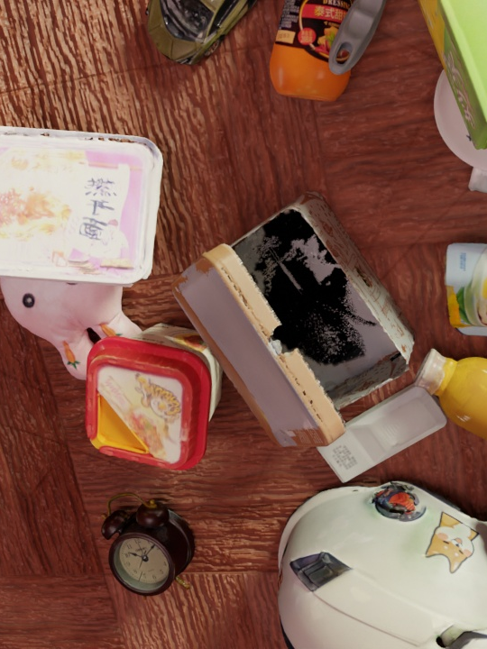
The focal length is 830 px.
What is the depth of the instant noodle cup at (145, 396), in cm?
77.1
